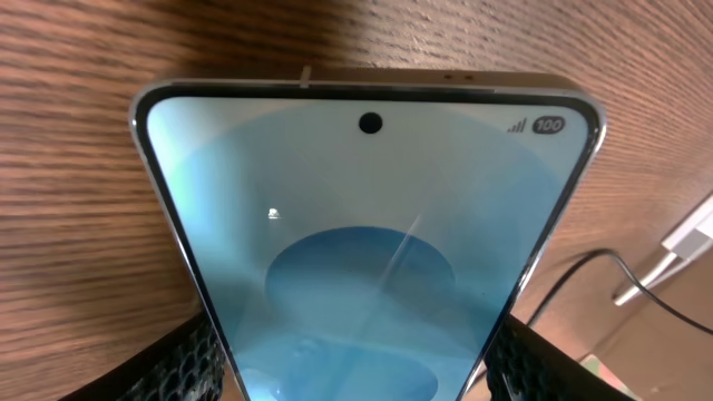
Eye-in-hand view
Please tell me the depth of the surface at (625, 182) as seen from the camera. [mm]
I'd estimate 193 millimetres.
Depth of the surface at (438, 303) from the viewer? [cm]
Its depth is about 7.9 centimetres.
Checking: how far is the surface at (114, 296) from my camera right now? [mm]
Its depth is about 78 millimetres.
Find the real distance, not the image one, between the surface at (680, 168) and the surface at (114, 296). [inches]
It comes to 11.9 inches.
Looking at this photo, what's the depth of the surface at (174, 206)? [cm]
Close to 6.2 centimetres.
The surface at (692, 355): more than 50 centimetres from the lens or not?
yes
